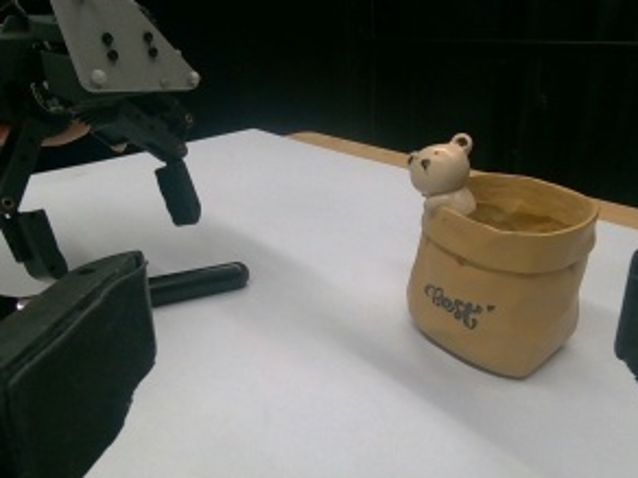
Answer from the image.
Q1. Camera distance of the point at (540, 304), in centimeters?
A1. 20.1

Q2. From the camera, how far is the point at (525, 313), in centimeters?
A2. 20.3

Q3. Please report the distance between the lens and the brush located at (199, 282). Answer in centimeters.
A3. 30.1

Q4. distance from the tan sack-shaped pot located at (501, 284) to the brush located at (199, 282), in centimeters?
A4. 18.3

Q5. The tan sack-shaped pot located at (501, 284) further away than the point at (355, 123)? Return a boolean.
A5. false

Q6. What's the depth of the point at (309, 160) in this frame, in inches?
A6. 22.5

